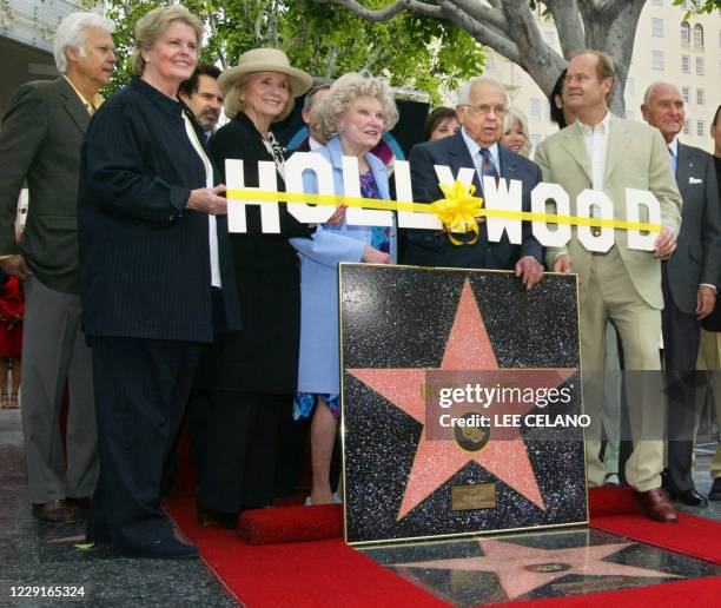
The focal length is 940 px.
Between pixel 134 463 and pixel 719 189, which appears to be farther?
pixel 719 189

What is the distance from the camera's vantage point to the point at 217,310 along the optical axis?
12.0ft

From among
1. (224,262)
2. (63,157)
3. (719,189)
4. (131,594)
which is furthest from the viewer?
(719,189)

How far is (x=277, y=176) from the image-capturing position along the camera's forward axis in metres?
4.09

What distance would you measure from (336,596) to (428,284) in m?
1.45

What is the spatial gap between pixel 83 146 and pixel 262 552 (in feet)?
5.43

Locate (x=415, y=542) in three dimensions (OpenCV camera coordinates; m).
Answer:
(0.22, 0.94, 3.70)

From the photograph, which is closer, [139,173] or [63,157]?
[139,173]

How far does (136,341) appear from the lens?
3416mm

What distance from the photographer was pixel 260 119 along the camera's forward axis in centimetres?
421

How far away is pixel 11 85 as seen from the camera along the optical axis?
64.6 feet

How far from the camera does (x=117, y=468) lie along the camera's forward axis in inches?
133

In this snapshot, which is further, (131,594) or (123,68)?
(123,68)

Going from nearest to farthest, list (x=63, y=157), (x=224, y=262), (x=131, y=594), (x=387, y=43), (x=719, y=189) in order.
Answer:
(x=131, y=594), (x=224, y=262), (x=63, y=157), (x=719, y=189), (x=387, y=43)

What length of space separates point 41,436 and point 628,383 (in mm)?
2752

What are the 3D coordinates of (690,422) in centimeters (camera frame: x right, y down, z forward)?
(173, 62, 493)

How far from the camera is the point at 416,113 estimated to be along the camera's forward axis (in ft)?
20.5

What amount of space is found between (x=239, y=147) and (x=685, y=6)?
50449 mm

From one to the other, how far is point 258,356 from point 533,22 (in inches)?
279

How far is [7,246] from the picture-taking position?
13.8ft

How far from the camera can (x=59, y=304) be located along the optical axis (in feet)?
13.8

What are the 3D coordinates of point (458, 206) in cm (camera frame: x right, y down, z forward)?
(41, -40, 392)

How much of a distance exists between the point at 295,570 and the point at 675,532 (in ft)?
5.57
